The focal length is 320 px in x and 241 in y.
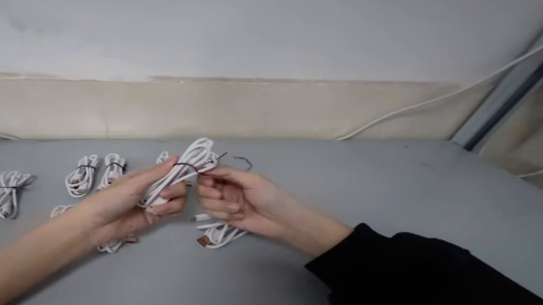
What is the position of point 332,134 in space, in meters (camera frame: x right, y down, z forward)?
(0.101, -0.039, 0.623)

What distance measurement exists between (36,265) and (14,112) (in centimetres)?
37.0

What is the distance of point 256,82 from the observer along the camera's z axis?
52.8 cm

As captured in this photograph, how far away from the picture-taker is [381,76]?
0.588 metres

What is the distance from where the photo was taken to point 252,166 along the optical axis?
487 mm

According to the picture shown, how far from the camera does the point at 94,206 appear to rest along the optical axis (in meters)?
0.224

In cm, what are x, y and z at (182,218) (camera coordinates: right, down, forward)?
(-9.7, 9.7, 33.5)

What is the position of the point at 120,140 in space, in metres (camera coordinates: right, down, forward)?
(-0.253, -0.030, 0.505)

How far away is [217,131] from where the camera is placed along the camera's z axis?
0.548 metres

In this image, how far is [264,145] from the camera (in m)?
0.565

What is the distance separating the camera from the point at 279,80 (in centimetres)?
54.2

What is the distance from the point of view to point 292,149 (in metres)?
0.570

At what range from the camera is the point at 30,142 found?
1.459ft
